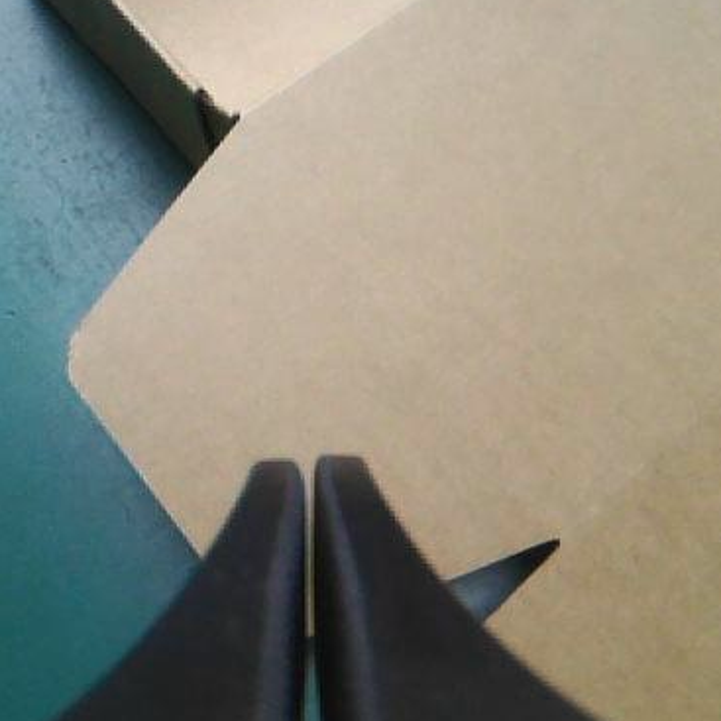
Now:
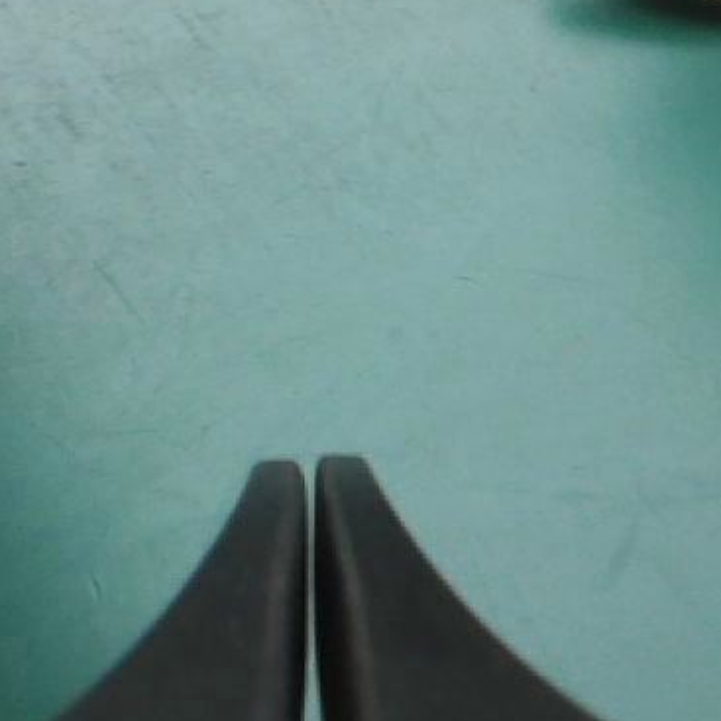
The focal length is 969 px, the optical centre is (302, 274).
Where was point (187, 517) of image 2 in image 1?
hidden
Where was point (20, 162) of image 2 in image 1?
[10, 311]
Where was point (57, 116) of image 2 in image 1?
[37, 258]
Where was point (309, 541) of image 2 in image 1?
on the gripper
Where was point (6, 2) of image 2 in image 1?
out of view
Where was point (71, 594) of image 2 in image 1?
out of view
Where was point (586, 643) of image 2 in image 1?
out of view
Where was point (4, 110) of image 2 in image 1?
out of view
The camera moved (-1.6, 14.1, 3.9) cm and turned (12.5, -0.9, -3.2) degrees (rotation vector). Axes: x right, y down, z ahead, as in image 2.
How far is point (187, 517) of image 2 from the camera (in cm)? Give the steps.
Same point in image 1: hidden, so can't triangulate
Depth ≈ 28.0 cm
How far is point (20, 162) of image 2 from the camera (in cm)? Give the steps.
Same point in image 1: (10, 311)
Lens distortion: small
Corrected for the turn = (10, 311) rotated by (-12.5, 0.9, 3.2) degrees = (10, 510)
Parallax in y = 510 - 162 = 348 px
Pixels from centre = 510 - 274 = 236 px
Depth = (focal length * move down - pixels from centre * move ahead) / parallax = (969 * 14.1 - 236 * 3.9) / 348 = (13662.9 - 920.4) / 348 = 12742.5 / 348 = 36.6 cm
